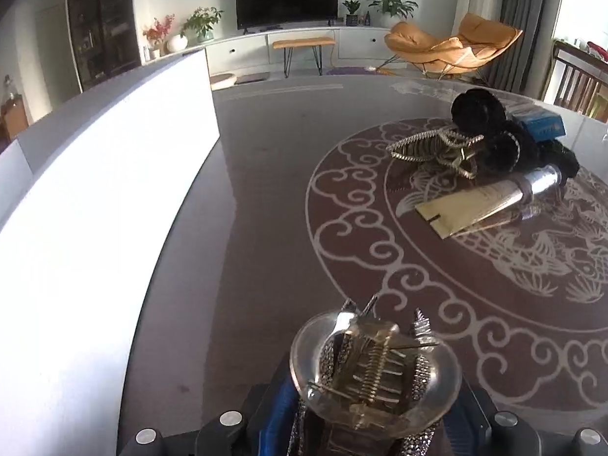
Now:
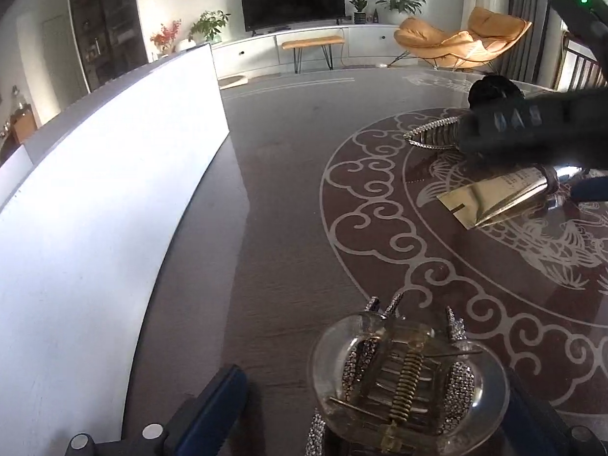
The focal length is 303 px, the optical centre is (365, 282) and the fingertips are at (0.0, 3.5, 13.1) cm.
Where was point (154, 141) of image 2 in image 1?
[149, 149]
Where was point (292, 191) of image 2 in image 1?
[279, 197]
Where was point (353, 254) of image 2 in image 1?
[335, 259]
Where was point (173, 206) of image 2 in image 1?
[166, 210]
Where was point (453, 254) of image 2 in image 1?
[428, 262]
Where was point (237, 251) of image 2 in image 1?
[226, 255]
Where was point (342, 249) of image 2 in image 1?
[325, 254]
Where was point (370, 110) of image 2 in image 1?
[356, 119]
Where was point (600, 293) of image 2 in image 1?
[568, 300]
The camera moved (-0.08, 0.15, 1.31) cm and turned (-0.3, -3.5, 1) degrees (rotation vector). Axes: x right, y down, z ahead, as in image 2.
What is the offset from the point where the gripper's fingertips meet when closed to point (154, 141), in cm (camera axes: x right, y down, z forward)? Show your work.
Match in image 1: (149, 149)
Lens distortion: too large to triangulate
Depth by eye ≈ 14.0 cm
Right of the camera ≈ -13.2 cm
Down from the camera ≈ -8.9 cm
From the fingertips = (right, down, depth) − fingertips = (-13.2, -8.9, 14.0) − (0.0, 3.5, 13.1) = (-13.2, -12.4, 0.9) cm
Between the fingers? no
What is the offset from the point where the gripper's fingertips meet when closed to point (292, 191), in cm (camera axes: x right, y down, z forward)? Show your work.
Match in image 1: (279, 197)
Lens distortion: small
With the camera's turn undone = (279, 197) rotated by (0.3, 3.5, -1) degrees = (297, 198)
Parallax in y = 198 − 191 = 7 px, too small to triangulate
Depth by eye ≈ 19.1 cm
Right of the camera ≈ -4.8 cm
Down from the camera ≈ -6.1 cm
From the fingertips = (right, down, depth) − fingertips = (-4.8, -6.1, 19.1) − (0.0, 3.5, 13.1) = (-4.8, -9.6, 6.0) cm
Between the fingers? no
